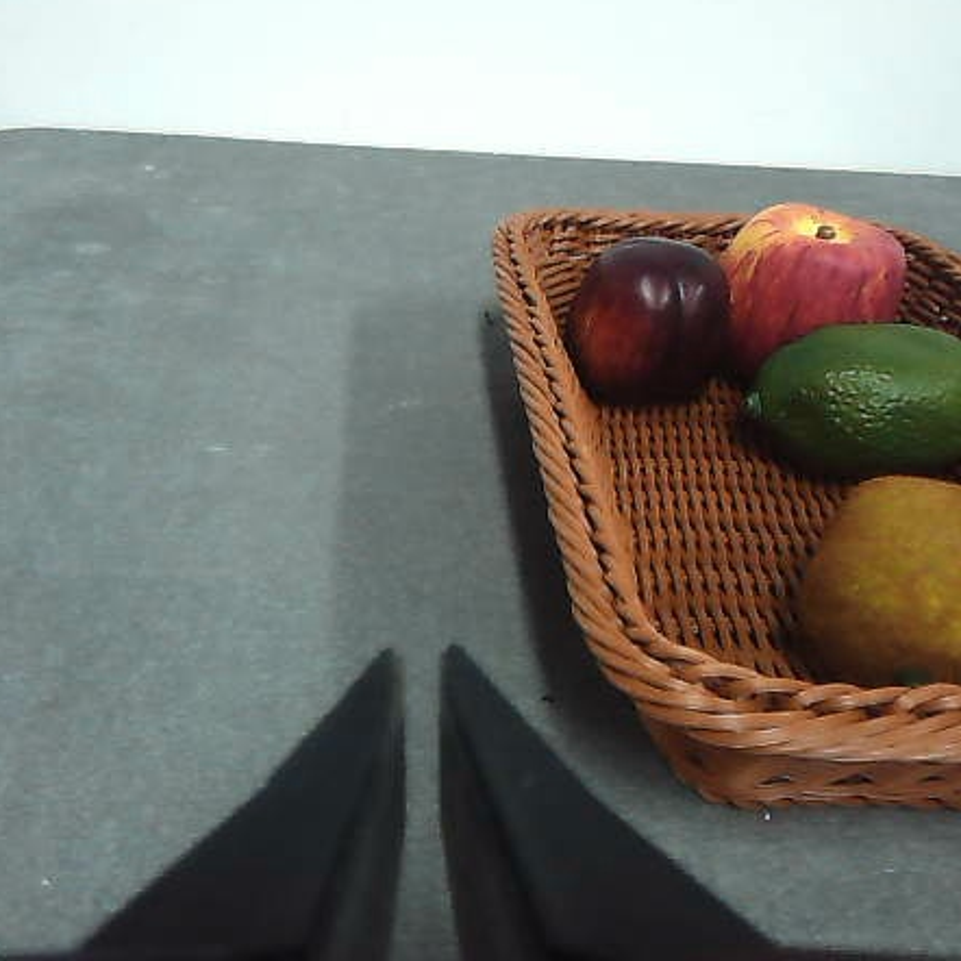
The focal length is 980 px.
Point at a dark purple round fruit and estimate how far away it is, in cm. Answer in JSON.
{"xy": [651, 309], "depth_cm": 36.6}
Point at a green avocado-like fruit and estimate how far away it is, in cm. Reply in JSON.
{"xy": [864, 401], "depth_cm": 33.3}
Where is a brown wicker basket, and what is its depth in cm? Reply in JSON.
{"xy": [690, 531], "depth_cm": 32.8}
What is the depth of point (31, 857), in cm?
22.7
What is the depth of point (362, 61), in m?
0.678
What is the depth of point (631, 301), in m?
0.368
